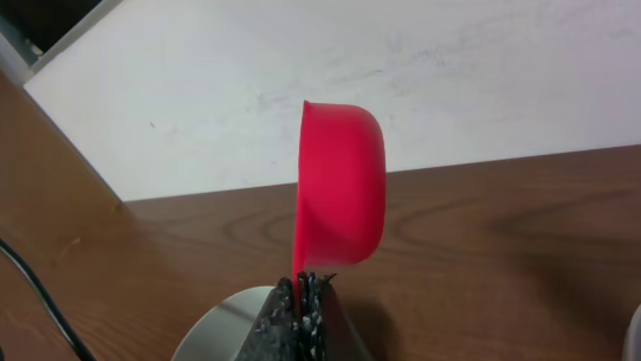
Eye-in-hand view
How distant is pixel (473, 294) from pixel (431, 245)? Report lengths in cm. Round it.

7 cm

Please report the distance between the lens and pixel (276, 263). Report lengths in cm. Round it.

47 cm

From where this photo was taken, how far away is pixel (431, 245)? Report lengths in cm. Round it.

39 cm

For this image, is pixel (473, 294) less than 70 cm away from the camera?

yes

